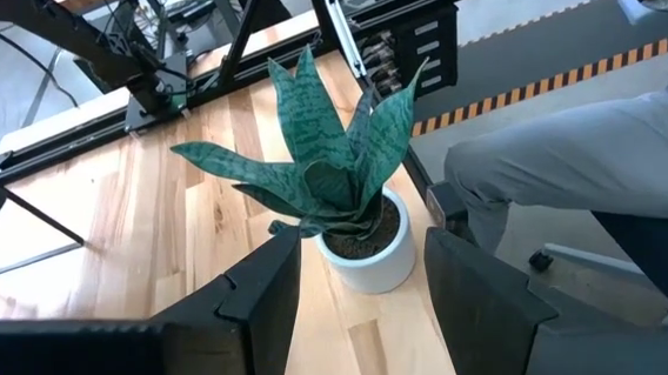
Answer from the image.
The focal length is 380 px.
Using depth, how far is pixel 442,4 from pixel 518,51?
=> 146.7 centimeters
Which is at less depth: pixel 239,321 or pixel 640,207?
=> pixel 239,321
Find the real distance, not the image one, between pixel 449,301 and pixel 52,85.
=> 389.0 centimeters
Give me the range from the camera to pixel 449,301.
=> 8.8 centimeters
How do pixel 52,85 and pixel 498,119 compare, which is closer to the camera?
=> pixel 498,119
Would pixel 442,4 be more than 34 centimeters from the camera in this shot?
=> yep
